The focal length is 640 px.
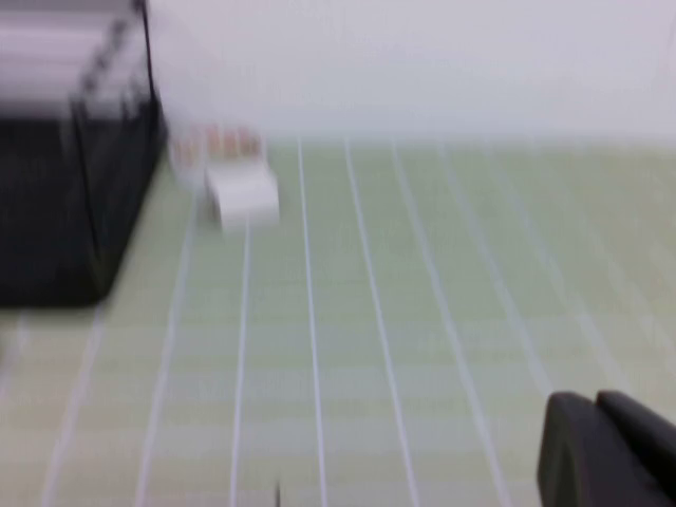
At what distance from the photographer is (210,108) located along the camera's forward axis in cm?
69.4

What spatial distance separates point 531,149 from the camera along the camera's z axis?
0.73 meters

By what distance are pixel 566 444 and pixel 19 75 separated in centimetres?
71.2

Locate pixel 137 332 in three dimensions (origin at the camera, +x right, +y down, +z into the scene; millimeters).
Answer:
(-139, 45, 451)

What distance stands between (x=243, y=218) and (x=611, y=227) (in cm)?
34.1

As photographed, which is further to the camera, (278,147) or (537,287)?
(278,147)

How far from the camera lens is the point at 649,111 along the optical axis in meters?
0.73

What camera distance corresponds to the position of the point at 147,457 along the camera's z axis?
0.37 metres

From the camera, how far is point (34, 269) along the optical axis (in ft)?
1.45

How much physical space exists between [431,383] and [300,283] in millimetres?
137

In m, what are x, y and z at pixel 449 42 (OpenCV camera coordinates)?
(0.118, -0.235, 0.671)

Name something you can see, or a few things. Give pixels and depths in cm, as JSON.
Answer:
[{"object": "rack", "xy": [63, 211], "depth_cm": 52.9}]

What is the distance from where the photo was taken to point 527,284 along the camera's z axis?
52.4 cm

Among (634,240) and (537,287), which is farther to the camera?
(634,240)

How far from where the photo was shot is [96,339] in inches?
17.43

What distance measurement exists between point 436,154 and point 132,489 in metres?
0.48

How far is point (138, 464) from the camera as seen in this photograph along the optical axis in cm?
36.5

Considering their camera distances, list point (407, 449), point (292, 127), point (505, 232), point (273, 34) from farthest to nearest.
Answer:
point (292, 127)
point (273, 34)
point (505, 232)
point (407, 449)
